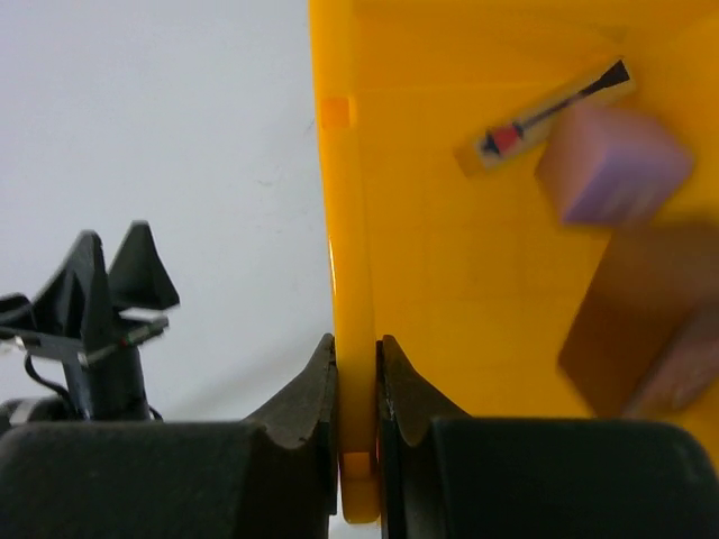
<question>What's the camera's distance to point 393,321?
1) 21 centimetres
2) 13 centimetres</question>
<answer>1</answer>
<question>Depth of point 602,130 from the viewer?
1) 17 centimetres
2) 9 centimetres
3) 66 centimetres
4) 34 centimetres</question>
<answer>1</answer>
<question>How far does the camera sit from point 569,203?
1) 13 centimetres
2) 39 centimetres
3) 18 centimetres
4) 27 centimetres</question>
<answer>3</answer>
<question>Find the depth of point 406,390.
1) 20 centimetres
2) 9 centimetres
3) 4 centimetres</question>
<answer>2</answer>
<question>Is distance camera to point 585,112 smaller than 9 centimetres?
1) No
2) Yes</question>
<answer>1</answer>
<question>Camera-to-point 37,164 range?
1) 10 centimetres
2) 19 centimetres
3) 35 centimetres
4) 65 centimetres</question>
<answer>4</answer>
